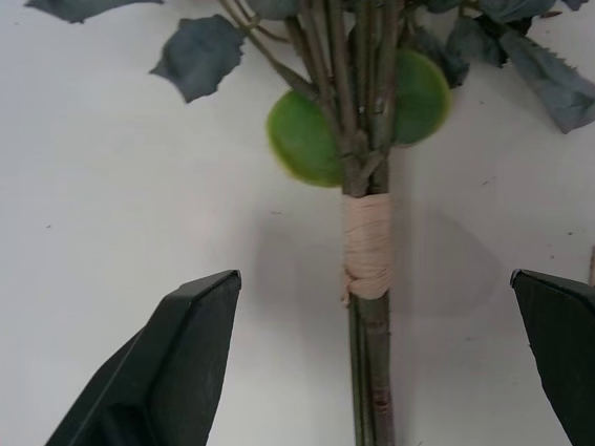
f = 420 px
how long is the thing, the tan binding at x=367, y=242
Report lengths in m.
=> 0.027
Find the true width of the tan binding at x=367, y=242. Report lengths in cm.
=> 1.3
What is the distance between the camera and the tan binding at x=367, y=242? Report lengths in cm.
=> 10.6
